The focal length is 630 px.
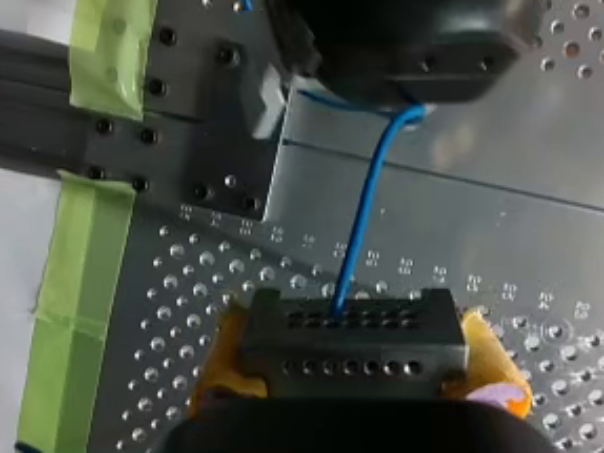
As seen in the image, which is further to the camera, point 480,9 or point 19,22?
point 19,22

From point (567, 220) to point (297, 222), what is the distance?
153 millimetres

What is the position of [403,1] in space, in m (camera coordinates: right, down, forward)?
(0.023, -0.052, 0.147)

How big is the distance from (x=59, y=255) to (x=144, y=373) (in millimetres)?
93

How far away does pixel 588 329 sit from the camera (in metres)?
0.341

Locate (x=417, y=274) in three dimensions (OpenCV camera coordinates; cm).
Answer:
(6.7, 2.8, 36.3)

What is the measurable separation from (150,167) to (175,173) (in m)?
0.017

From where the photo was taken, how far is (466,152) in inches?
13.93

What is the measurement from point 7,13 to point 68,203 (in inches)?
4.90

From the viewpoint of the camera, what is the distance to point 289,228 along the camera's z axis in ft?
1.248

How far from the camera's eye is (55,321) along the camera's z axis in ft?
1.376

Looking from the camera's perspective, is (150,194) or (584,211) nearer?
(584,211)

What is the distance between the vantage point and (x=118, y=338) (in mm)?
410

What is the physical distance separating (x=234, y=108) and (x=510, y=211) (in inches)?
6.76

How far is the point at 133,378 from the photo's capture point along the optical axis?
40.8 centimetres

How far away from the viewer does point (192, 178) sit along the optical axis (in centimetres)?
39.2

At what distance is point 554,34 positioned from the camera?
0.340 metres

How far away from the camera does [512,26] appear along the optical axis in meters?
0.154

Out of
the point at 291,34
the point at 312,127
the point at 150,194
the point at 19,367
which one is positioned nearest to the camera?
the point at 291,34

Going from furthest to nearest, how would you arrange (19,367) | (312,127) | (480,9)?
(19,367) > (312,127) > (480,9)

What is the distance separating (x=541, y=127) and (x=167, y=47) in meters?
0.225

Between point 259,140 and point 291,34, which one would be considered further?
point 259,140

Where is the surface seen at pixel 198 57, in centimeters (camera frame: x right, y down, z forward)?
(-6.1, -10.1, 38.9)
